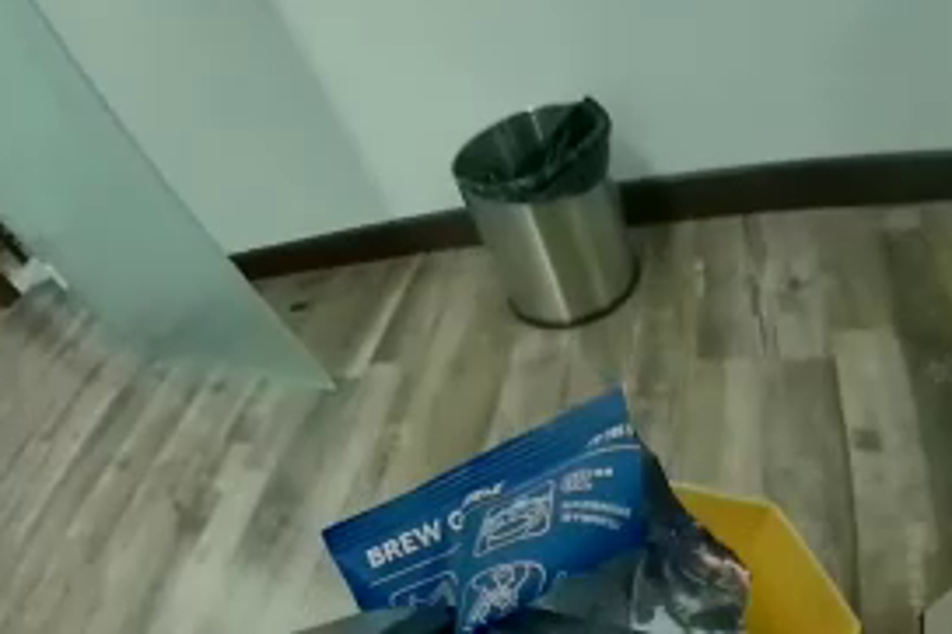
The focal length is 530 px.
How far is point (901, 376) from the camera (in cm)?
58.4
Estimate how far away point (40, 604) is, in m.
0.91
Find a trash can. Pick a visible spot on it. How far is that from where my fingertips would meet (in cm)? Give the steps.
Where the fingertips would meet: at (433, 590), depth ≈ 10.7 cm
Trash can: at (547, 145), depth ≈ 82.4 cm
Ahead = object depth - fingertip depth = 82.4 - 10.7 = 71.7 cm
Right of the fingertips ≈ 13.9 cm
Down from the fingertips ≈ -37.3 cm
Straight-line distance = √(ahead² + right² + down²) = √(71.7² + 13.9² + (-37.3)²) = 82.0 cm
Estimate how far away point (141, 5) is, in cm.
88.2
